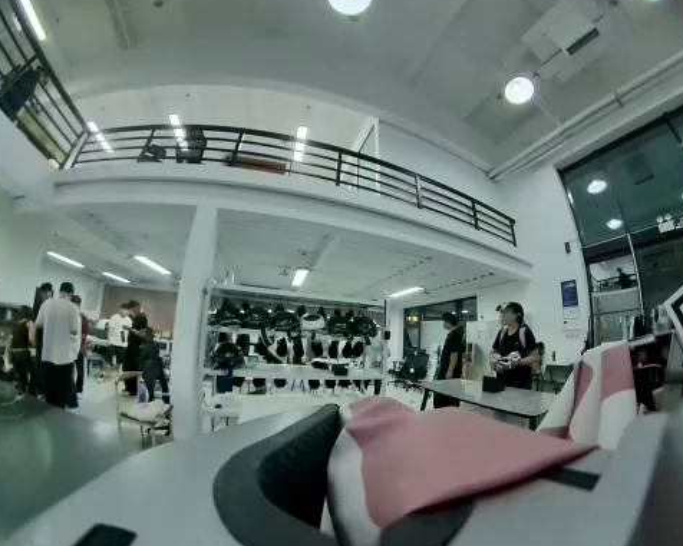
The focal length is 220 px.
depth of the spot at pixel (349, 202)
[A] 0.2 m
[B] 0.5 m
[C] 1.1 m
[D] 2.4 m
D
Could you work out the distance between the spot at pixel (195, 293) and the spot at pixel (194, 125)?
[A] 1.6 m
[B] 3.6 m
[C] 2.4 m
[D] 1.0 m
C
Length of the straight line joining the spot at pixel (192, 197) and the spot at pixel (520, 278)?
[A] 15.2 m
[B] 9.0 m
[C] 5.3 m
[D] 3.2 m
C
